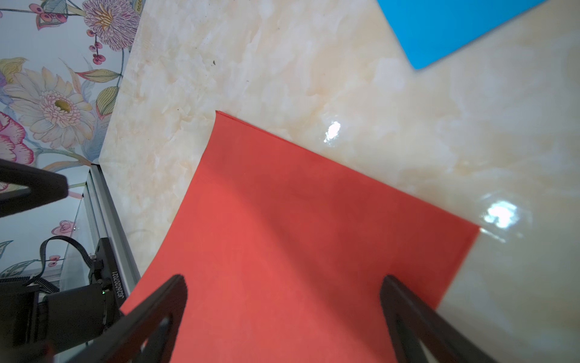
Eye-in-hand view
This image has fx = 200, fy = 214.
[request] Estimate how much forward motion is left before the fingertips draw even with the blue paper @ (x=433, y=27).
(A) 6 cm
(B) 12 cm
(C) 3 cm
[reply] A
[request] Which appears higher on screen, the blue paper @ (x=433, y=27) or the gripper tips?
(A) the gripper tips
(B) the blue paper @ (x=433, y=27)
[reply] B
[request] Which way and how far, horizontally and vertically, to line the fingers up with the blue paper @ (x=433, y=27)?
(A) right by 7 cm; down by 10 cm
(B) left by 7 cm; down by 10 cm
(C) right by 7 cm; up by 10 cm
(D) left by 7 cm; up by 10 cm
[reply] C
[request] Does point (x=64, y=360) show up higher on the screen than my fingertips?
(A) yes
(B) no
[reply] B
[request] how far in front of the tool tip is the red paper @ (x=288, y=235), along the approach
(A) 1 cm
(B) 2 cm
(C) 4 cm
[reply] C
